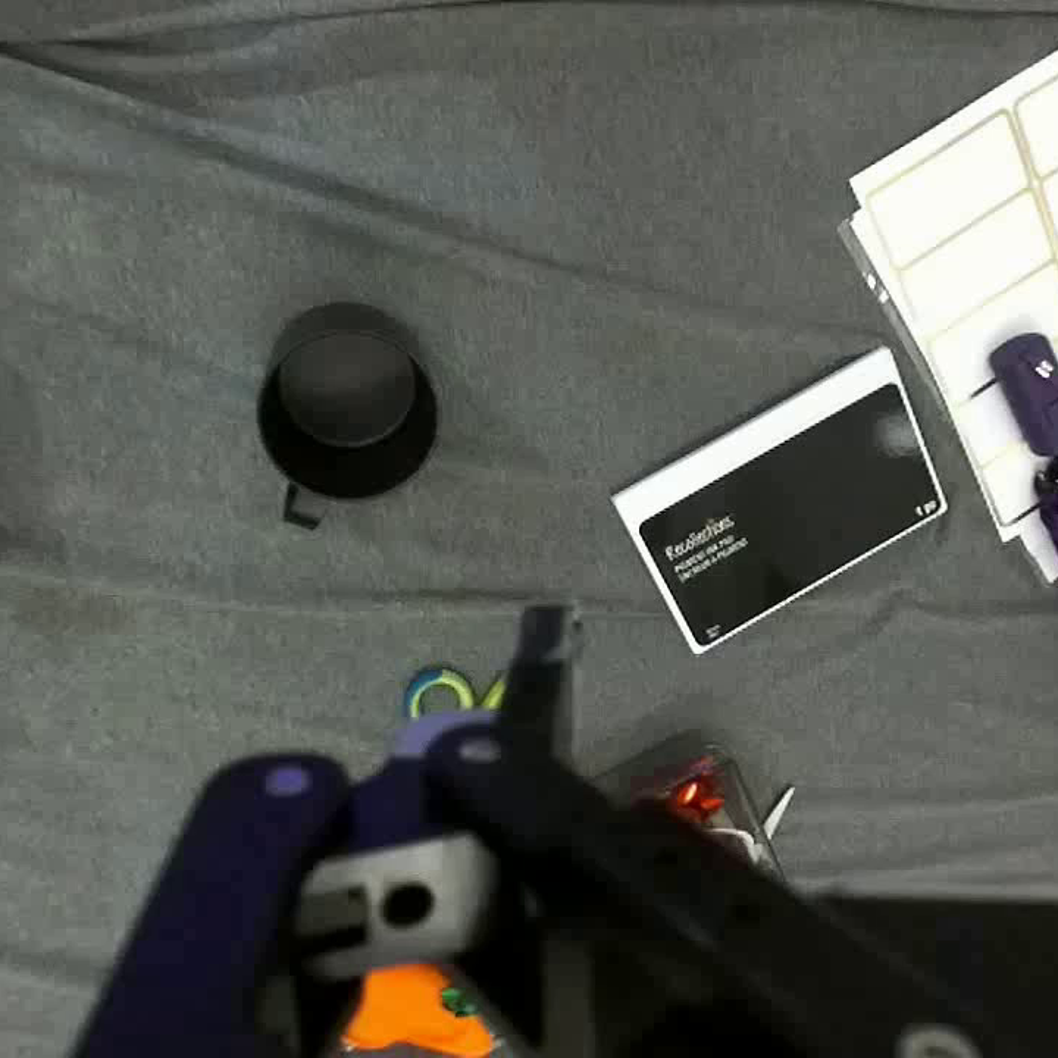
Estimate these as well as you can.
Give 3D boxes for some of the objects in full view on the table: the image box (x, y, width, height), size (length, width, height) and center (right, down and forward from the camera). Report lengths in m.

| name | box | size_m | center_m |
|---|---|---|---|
| black mug | [257, 303, 179, 226] | [0.114, 0.090, 0.037] | [-0.096, -0.059, 0.595] |

